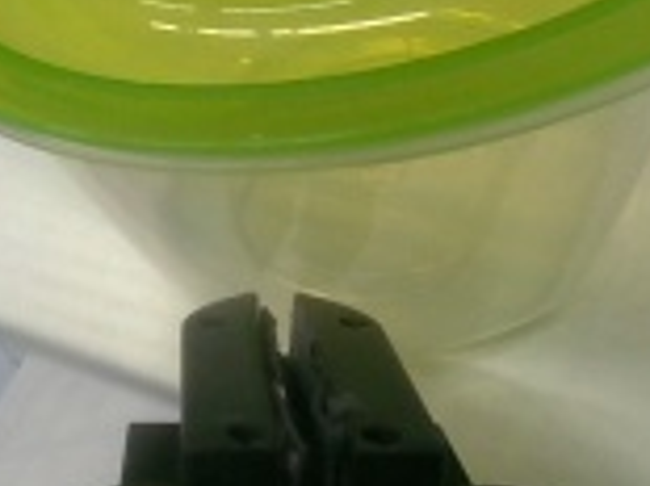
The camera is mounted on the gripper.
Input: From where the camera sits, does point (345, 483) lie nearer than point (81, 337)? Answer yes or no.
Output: Yes
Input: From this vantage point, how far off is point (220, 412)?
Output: ~8.5 centimetres
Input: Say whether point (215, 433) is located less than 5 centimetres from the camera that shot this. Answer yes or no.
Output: No
